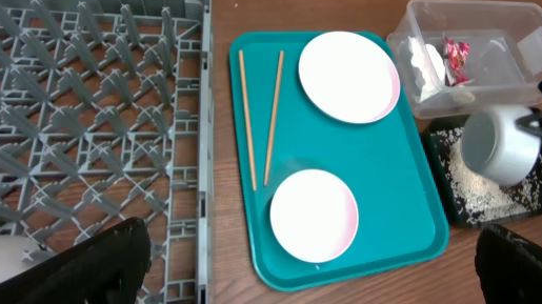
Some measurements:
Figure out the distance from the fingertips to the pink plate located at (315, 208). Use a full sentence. The separation between the fingertips and the pink plate located at (315, 208) measures 0.394 metres.
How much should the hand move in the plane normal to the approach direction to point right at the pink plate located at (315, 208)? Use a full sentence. The alignment correction needed for the pink plate located at (315, 208) in the gripper's own frame is 0.001 metres right and 0.255 metres down.
